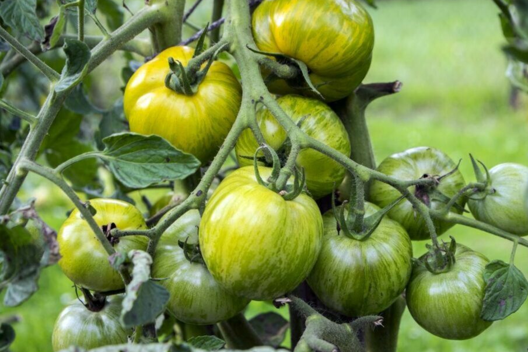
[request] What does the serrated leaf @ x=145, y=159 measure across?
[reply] ~2.8cm.
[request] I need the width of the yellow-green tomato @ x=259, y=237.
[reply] ~6.3cm.
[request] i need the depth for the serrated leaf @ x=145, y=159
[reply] ~52.0cm.
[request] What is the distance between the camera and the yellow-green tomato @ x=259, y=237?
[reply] ~49.1cm.
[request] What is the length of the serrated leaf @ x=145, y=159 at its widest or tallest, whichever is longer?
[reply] ~5.2cm.
